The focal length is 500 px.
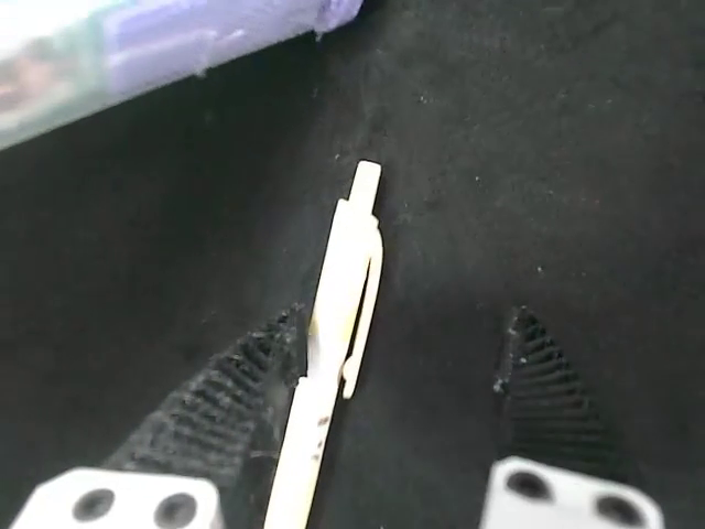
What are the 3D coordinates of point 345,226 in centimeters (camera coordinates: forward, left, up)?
(13.3, 0.0, 0.9)

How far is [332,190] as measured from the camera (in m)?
0.134

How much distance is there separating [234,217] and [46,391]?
0.260 ft

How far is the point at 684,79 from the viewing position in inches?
4.80

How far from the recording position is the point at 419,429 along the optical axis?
142 millimetres

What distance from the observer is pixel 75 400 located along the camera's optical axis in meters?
0.150

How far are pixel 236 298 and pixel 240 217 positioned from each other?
23 mm

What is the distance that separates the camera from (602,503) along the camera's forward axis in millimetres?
75

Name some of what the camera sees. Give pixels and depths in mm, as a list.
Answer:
- pen (343, 320): 136 mm

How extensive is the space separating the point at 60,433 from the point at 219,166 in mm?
95

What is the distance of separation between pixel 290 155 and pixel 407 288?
4.8 centimetres

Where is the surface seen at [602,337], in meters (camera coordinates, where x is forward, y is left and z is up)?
(0.133, -0.068, -0.021)

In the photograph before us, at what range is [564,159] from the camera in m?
0.127

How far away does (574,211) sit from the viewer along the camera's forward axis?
0.422ft

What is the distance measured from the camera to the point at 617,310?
13.1cm
